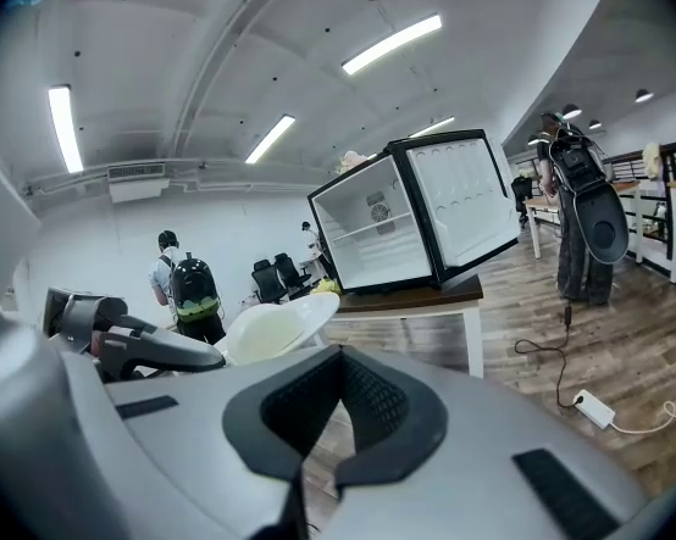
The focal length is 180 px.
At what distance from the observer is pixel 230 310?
3.430 metres

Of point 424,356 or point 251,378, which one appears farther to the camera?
point 424,356

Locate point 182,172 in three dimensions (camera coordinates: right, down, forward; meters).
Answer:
(-2.808, -1.690, 2.492)

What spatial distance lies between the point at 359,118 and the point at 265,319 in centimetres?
488.8

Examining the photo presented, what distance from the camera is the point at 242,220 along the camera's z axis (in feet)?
12.819

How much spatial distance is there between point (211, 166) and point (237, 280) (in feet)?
8.026

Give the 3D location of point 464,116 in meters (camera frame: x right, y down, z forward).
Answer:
(3.098, -3.769, 3.098)

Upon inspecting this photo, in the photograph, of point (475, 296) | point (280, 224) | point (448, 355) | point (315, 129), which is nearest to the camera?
point (475, 296)

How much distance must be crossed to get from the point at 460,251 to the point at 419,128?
5121 millimetres

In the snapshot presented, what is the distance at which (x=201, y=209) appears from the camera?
327.1cm

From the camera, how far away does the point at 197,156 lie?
2913 mm

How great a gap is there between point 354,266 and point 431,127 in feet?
16.586

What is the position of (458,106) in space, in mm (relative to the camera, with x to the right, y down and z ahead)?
(2915, -3971, 3007)

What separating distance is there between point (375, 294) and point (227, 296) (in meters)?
3.626

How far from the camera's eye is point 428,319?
1.669 meters

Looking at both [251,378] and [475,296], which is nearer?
[251,378]

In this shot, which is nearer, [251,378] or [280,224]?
[251,378]

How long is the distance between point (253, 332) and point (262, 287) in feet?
12.196

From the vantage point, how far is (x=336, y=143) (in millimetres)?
4319

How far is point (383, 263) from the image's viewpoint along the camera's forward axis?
2.933ft

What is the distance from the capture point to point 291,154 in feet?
13.787

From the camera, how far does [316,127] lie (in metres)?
3.478

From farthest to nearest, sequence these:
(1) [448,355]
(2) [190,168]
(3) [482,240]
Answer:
(2) [190,168] → (1) [448,355] → (3) [482,240]
